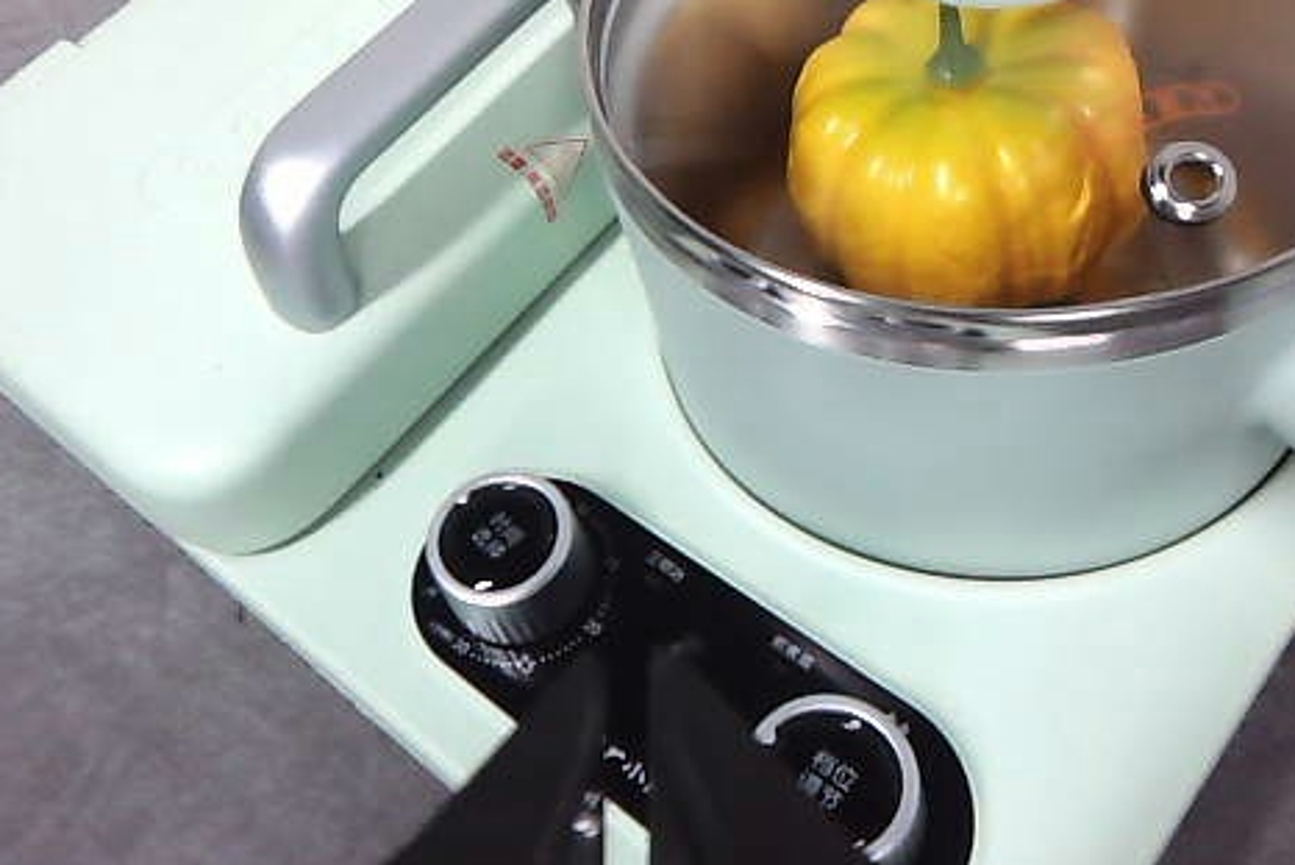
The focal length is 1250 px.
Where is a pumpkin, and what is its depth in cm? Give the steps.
Location: (968, 143)
Opposite edges: (791, 142), (1144, 161)
Size in the image = √((1144 − 791)² + (161 − 142)²) = 354 px
True size ≈ 7.7 cm
Distance = focal length × true size ÷ size in the image = 1250 × 7.7 ÷ 354 = 27.2 cm
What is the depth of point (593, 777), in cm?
10.7
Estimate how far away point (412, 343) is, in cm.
29.9
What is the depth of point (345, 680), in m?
0.279
